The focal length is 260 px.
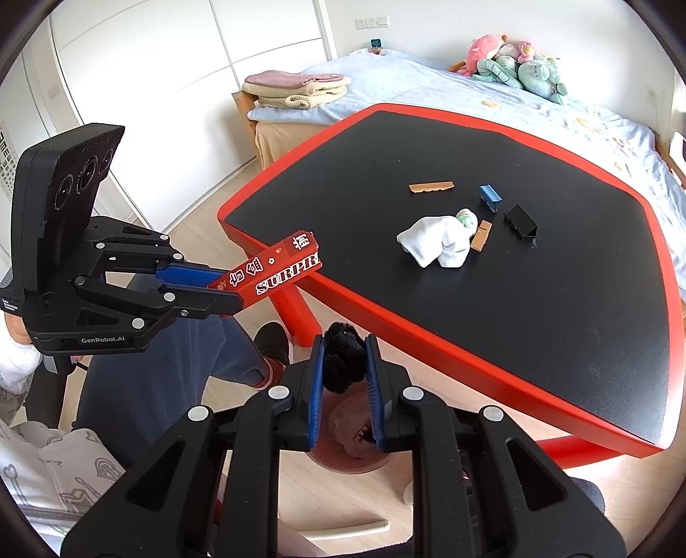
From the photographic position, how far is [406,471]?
1.583 ft

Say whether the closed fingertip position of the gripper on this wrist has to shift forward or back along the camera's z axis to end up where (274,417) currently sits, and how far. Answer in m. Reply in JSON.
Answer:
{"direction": "back", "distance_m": 0.060}

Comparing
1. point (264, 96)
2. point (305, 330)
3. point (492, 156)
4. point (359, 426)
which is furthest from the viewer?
point (264, 96)

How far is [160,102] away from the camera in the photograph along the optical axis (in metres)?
0.86

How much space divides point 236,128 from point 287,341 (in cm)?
131.3

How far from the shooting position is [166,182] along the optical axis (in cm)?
112.7

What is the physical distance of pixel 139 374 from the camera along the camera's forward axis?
195 mm

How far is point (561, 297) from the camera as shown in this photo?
193mm

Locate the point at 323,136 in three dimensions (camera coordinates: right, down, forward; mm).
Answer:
(-39, -283, 473)

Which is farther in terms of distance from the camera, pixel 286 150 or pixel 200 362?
pixel 286 150

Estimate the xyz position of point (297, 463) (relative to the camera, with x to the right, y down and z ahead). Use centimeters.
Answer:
(-11.2, 45.8, 53.0)

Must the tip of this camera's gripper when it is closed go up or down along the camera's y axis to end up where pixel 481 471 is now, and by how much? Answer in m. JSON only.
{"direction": "down", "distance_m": 0.017}

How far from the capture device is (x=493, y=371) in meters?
0.17

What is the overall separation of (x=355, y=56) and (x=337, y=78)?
23.95 inches

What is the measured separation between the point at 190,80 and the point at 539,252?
5.212 ft

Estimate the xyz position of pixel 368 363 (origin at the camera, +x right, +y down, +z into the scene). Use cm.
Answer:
(1.0, 3.3, 9.8)

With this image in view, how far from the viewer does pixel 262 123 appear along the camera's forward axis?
91.4cm

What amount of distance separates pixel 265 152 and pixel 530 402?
1205 millimetres

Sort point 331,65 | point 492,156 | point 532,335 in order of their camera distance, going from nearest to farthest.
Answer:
1. point 532,335
2. point 492,156
3. point 331,65

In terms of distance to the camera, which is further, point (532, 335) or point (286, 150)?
point (286, 150)

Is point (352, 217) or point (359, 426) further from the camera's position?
point (359, 426)

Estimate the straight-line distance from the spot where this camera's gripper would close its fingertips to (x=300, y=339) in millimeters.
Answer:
585

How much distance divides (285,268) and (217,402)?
2.303 feet

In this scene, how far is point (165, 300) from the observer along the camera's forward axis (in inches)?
4.81

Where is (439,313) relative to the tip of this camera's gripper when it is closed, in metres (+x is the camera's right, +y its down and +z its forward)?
(0.081, -0.006, 0.084)

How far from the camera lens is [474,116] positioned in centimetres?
60.7

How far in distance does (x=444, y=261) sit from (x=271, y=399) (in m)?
0.21
